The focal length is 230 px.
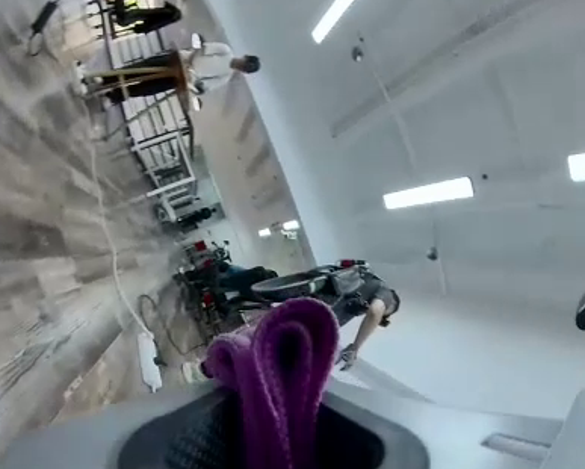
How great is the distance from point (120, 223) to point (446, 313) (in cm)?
343.0

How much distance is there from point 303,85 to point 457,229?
3.631 metres

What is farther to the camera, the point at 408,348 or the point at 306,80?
the point at 306,80

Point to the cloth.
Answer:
(283, 406)

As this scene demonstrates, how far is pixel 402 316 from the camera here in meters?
2.835

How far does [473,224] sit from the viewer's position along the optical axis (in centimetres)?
243.5

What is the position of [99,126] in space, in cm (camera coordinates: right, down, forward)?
(-138.7, -85.5, 129.4)

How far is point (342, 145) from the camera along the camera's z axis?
164.14 inches

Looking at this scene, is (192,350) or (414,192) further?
(414,192)

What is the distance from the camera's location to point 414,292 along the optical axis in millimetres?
3322

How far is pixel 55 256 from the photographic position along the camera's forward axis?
412 mm

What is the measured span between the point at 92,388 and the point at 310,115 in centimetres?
474.6

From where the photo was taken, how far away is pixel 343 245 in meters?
4.160

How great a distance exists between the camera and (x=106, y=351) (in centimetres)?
46.8

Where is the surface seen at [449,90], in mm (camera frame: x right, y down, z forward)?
(1896, -1761, 2321)

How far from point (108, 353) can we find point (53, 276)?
26.7 centimetres

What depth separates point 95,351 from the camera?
1.374 ft

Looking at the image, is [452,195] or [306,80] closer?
[452,195]
